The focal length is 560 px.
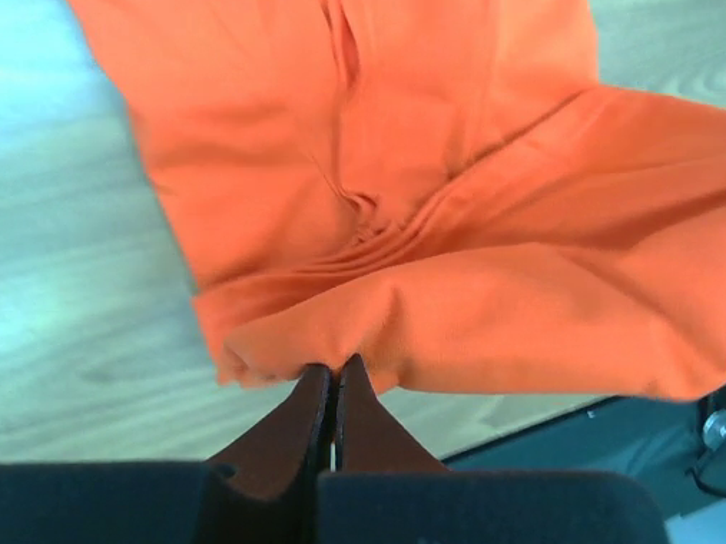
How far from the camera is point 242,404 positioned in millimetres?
278

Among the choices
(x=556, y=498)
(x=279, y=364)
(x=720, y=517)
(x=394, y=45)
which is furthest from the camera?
(x=720, y=517)

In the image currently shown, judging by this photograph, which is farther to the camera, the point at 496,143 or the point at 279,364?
the point at 496,143

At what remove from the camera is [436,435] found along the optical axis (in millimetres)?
325

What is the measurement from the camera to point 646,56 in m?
0.307

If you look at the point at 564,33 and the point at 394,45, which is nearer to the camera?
the point at 394,45

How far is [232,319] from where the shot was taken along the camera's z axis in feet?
0.785

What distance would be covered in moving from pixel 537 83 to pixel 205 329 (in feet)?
0.639

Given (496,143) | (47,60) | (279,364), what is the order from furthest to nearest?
(496,143) > (47,60) > (279,364)

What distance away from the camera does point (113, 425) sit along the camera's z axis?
0.258m

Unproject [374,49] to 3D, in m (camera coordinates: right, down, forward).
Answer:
(0.005, -0.096, 0.245)

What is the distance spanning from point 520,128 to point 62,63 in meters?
0.201

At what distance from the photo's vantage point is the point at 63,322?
23.9 cm

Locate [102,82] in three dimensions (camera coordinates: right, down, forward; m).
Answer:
(-0.103, -0.074, 0.222)

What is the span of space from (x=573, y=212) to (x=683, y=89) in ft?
0.531

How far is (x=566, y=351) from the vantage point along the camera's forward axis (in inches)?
5.99

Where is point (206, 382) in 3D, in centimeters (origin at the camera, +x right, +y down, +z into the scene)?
(-7.5, 5.4, 26.9)

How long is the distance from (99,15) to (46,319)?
124 millimetres

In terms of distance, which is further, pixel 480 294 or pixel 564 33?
pixel 564 33

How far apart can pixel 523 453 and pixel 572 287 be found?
22.5cm

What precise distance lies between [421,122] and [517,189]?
5.4 centimetres

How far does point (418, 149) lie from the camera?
263 mm

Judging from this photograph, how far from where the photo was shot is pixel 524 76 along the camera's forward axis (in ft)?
0.891
